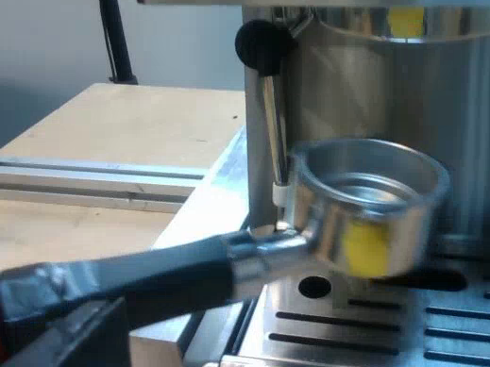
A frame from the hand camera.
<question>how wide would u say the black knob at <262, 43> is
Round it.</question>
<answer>0.03 m</answer>
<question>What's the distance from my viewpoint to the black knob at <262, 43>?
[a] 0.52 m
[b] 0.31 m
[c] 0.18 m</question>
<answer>[b] 0.31 m</answer>
